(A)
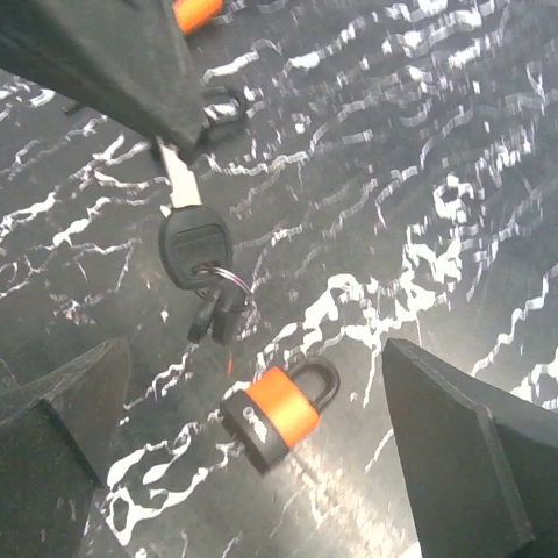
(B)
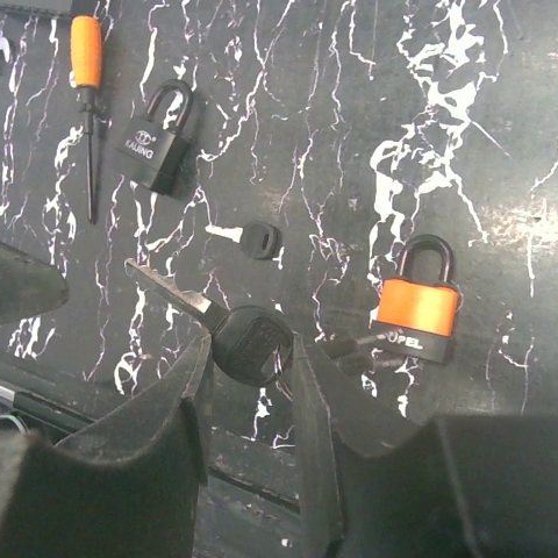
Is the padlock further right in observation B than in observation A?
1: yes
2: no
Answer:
1
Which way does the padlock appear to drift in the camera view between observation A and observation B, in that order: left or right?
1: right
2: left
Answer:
1
